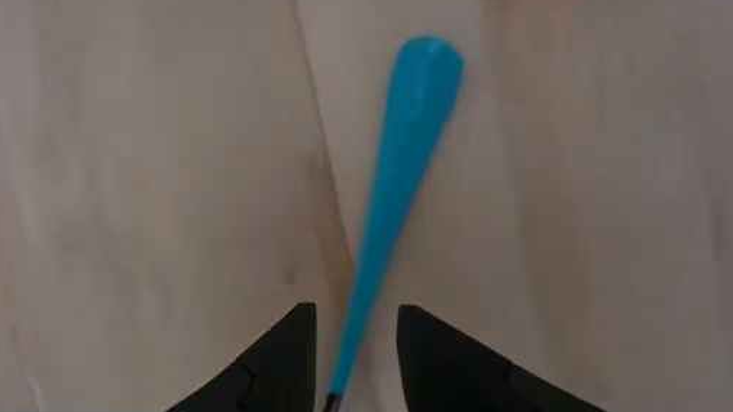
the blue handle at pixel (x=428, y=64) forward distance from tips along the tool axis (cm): 3.3
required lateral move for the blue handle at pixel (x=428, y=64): right
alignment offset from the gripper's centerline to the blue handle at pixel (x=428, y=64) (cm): 1.8 right; 5.9 up
